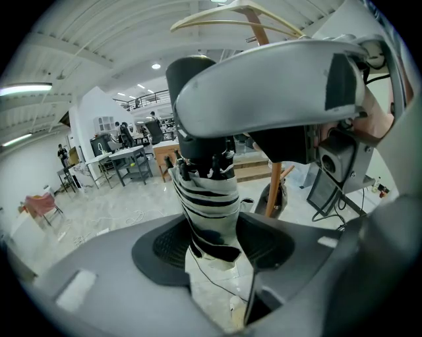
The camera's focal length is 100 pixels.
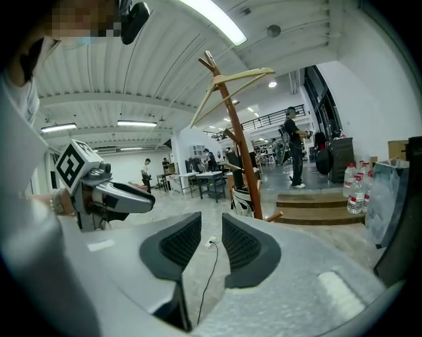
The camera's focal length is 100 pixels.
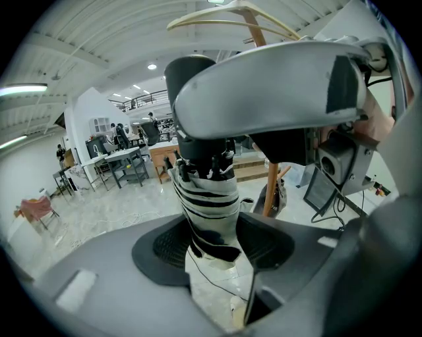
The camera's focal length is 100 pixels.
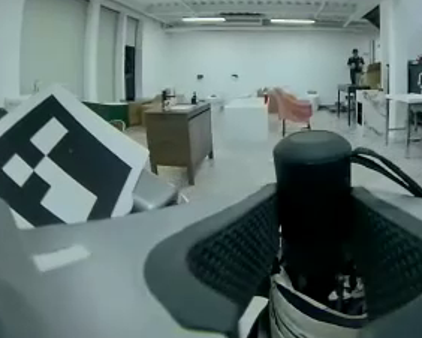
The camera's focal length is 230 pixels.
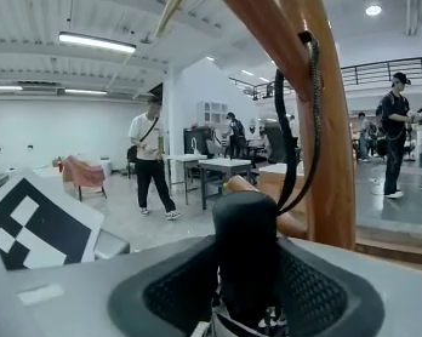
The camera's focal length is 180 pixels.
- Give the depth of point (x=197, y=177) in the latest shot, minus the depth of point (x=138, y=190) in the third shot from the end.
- 1.84 m
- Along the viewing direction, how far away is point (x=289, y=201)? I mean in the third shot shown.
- around 1.15 m
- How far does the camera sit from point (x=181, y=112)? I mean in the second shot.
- around 2.94 m
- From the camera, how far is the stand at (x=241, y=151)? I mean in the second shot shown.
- around 0.34 m
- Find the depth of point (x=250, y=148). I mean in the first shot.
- around 2.64 m
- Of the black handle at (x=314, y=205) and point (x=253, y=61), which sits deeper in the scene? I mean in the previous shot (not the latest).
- point (x=253, y=61)
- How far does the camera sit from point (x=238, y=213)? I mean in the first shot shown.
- around 0.08 m
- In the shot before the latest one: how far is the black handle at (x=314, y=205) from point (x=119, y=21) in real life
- around 6.33 m
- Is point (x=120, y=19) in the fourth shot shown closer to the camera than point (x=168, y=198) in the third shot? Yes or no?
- no
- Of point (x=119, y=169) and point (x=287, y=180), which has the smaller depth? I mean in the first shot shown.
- point (x=287, y=180)
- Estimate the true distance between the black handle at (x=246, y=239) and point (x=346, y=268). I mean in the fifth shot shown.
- around 0.05 m
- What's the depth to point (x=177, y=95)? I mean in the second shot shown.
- around 2.06 m
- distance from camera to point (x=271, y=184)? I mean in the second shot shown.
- around 2.41 m
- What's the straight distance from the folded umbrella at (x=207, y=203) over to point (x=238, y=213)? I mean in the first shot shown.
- around 0.03 m
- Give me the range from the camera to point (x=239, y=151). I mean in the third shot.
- around 2.52 m
